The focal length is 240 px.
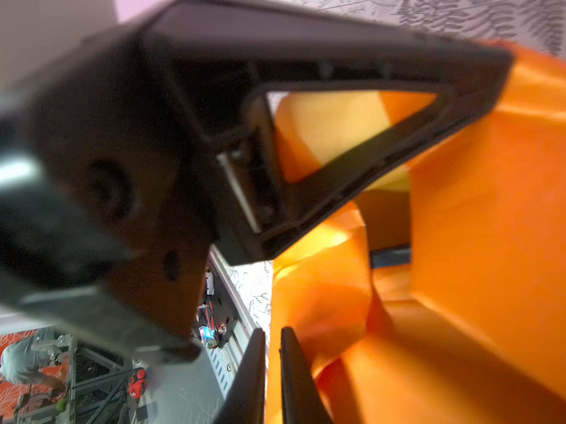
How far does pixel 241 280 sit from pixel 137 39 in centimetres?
35.6

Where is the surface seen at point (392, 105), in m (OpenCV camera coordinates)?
(0.028, -0.026, 0.063)

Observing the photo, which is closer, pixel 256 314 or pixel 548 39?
pixel 548 39

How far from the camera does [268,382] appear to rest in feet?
0.29

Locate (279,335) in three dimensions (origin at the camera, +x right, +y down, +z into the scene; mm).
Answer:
(-2, 46, 95)

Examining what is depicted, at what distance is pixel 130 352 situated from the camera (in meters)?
0.05

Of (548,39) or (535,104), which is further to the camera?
(548,39)

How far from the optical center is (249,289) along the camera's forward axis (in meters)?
0.35

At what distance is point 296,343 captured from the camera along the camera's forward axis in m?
0.09

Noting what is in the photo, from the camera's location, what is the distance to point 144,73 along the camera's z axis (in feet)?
0.12

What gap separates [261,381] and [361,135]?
0.07 m

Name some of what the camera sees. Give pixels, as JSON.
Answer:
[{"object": "paper", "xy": [507, 221]}]

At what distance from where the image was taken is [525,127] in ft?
0.21

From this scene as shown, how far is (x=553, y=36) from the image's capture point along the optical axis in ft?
0.49

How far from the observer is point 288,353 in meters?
0.08

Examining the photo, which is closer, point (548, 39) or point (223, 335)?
point (548, 39)

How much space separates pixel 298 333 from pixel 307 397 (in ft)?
0.10

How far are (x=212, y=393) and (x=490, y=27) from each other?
1.749 ft
